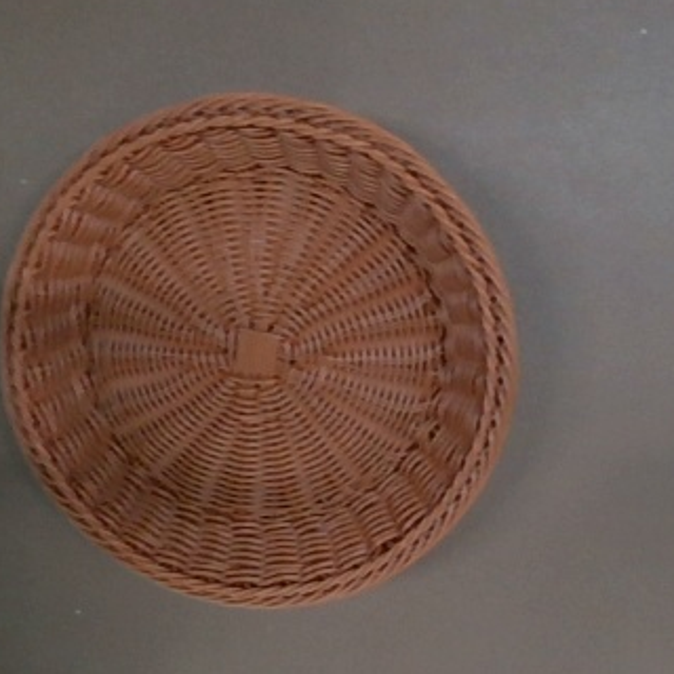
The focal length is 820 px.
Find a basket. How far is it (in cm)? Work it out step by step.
Position in the image: (262, 342)
Endpoints: (75, 166), (443, 534)
Apparent span = √((443 - 75)² + (534 - 166)²) = 520 px
Real span ≈ 29.2 cm
Distance = focal length · real span / apparent span = 820 · 29.2 / 520 = 46.0 cm
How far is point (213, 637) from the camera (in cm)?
55.5
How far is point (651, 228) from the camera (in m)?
0.47
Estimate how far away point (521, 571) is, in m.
0.53
